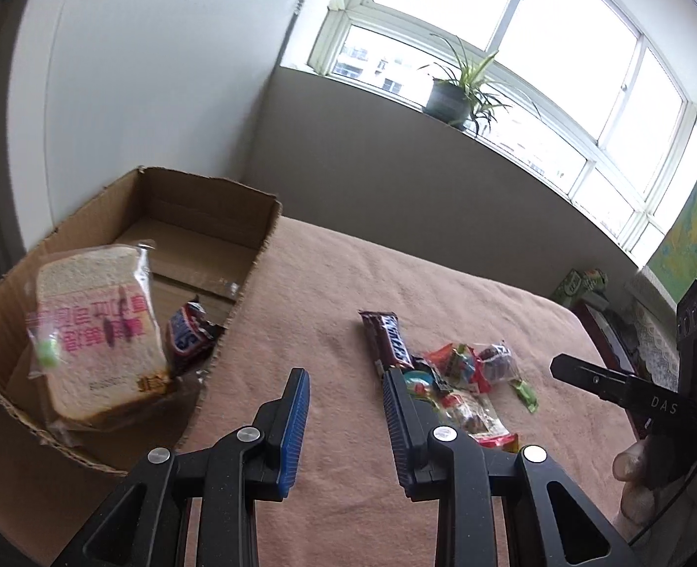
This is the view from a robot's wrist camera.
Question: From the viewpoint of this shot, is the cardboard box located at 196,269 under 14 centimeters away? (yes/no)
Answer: no

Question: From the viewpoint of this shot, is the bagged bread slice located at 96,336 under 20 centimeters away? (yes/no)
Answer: yes

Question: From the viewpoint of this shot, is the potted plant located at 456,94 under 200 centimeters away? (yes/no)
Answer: yes

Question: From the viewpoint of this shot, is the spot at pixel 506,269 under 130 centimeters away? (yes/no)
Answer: yes

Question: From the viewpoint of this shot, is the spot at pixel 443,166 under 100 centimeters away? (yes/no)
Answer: yes

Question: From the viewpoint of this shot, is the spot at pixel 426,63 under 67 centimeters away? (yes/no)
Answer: no

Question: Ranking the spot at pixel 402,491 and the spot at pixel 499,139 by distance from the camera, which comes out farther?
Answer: spot at pixel 499,139

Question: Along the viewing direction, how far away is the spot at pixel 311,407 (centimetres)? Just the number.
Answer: 20.1

